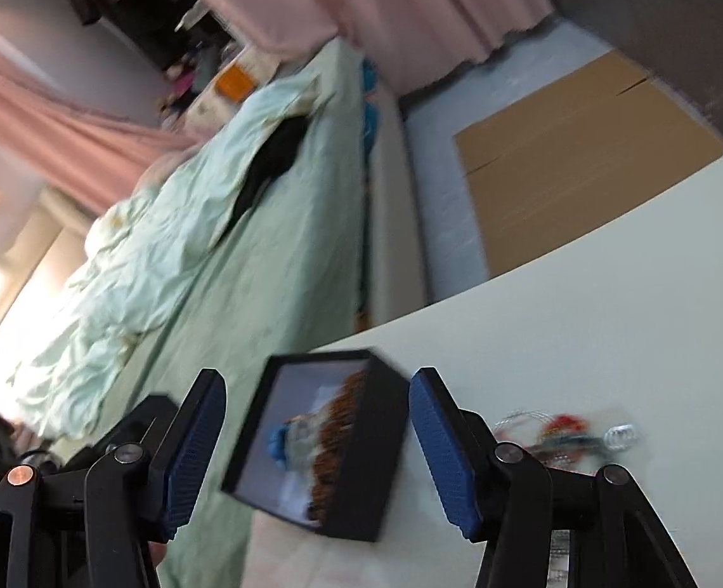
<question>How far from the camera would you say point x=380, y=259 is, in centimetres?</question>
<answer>It's about 66.9 centimetres away.</answer>
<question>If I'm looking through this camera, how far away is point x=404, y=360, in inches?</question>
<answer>Roughly 11.2 inches from the viewpoint.</answer>
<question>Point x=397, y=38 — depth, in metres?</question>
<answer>1.233 metres, roughly.</answer>
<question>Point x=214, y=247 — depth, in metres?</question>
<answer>Maybe 0.707 metres.</answer>
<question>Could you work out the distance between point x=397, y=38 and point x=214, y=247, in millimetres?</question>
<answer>About 1098 millimetres apart.</answer>
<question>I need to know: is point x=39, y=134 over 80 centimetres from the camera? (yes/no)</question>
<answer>Yes</answer>
